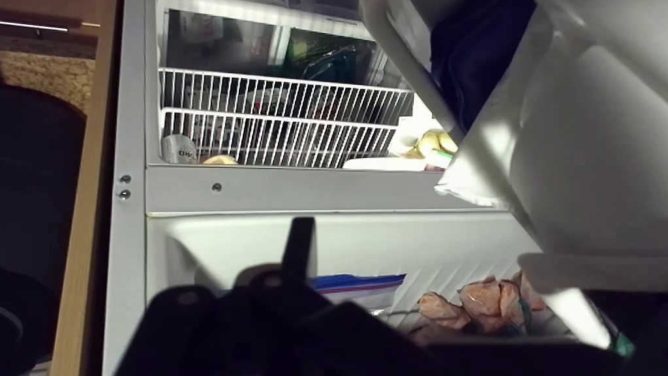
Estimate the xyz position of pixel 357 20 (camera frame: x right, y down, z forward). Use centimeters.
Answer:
(6.6, -47.4, 135.0)

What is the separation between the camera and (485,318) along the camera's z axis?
2.440ft

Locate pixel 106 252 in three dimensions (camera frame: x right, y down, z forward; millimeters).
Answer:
(-209, 59, 452)

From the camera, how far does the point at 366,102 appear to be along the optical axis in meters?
1.167

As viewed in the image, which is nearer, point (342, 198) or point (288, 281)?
point (288, 281)

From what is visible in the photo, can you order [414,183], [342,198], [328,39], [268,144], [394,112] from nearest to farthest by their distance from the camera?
1. [342,198]
2. [414,183]
3. [268,144]
4. [394,112]
5. [328,39]

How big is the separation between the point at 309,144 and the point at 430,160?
27.6cm

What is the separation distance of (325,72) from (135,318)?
1.078m

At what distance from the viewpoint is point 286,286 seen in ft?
0.376

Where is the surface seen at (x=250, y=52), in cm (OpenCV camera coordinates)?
(-24.5, -40.1, 142.8)

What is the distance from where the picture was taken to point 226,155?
0.947 meters

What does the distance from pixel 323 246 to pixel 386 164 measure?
54.4cm

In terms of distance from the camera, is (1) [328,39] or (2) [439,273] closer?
(2) [439,273]

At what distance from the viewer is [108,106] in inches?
22.68

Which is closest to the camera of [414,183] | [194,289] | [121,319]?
[194,289]

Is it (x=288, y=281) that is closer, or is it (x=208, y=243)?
(x=288, y=281)

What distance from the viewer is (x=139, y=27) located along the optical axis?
695mm

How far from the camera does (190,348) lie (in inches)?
3.67

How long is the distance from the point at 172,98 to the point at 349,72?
551 millimetres

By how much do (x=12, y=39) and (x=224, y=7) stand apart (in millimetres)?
590

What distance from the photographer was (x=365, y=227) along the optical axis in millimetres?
550

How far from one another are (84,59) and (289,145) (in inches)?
16.49

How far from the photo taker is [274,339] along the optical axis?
113 mm
